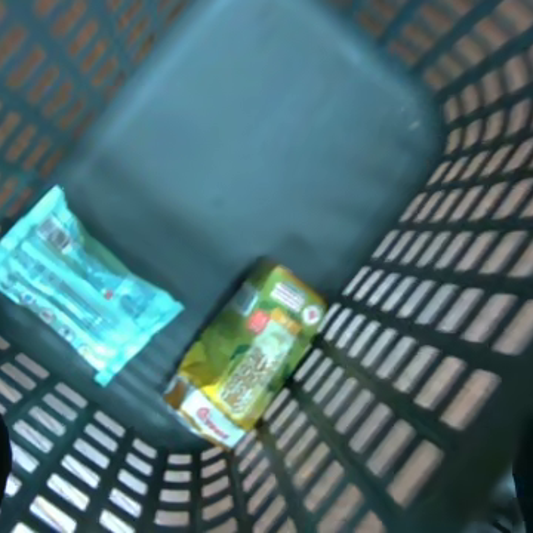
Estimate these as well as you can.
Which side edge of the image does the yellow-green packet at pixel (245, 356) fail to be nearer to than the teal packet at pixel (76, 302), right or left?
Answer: left
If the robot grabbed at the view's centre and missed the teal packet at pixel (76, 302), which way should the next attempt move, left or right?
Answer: left
